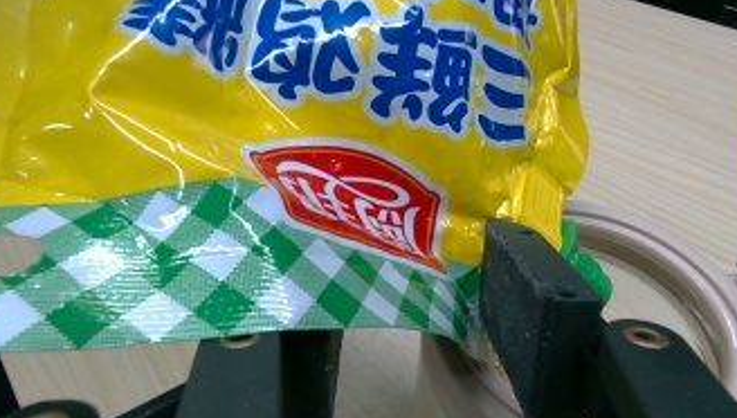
Please identify which of the beige jar at pixel <684, 295> and point <526, 171> is nearest the camera. Answer: Point <526, 171>
Please identify which of point <610, 66> and point <19, 360> is nearest the camera. Answer: Point <19, 360>
Please identify which of point <506, 174> and point <684, 234> is nearest the camera. Answer: Point <506, 174>
Please identify which of point <86, 380> and point <672, 23> is nearest the camera. Answer: Point <86, 380>
